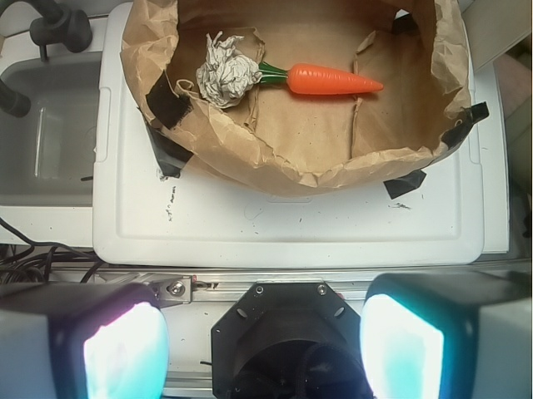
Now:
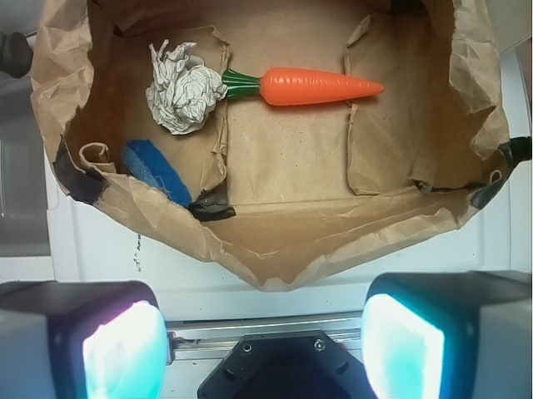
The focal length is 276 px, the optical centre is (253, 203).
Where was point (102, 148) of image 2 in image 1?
[189, 84]
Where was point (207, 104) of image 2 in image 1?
[248, 82]
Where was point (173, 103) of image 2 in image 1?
[221, 79]
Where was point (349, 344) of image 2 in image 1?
[346, 295]
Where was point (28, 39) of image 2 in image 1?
[90, 20]
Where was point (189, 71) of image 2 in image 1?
[234, 58]
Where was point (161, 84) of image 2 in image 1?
[212, 64]
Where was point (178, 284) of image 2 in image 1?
[203, 234]
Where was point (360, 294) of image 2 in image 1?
[357, 252]
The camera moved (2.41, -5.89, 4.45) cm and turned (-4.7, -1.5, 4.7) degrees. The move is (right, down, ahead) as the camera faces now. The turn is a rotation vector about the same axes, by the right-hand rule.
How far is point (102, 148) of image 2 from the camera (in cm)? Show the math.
Same point in image 1: (189, 84)
Lens distortion: small
Without the rotation = (189, 84) rotated by (4.7, 1.5, -4.7) degrees = (183, 63)
Parallax in y = 63 - 148 = -85 px
Pixels from centre = 63 - 203 = -140 px
Depth = (focal length × move down - pixels from centre × move ahead) / parallax = (276 × (-5.89) - (-140) × 4.45) / (-85) = (-1625.64 - (-623)) / (-85) = -1002.64 / (-85) = 11.8 cm
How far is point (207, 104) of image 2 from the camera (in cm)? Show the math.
Same point in image 1: (248, 82)
Lens distortion: small
Without the rotation = (248, 82) rotated by (4.7, 1.5, -4.7) degrees = (244, 55)
Parallax in y = 55 - 104 = -49 px
Pixels from centre = 55 - 203 = -148 px
Depth = (focal length × move down - pixels from centre × move ahead) / parallax = (276 × (-5.89) - (-148) × 4.45) / (-49) = (-1625.64 - (-658.6)) / (-49) = -967.04 / (-49) = 19.7 cm
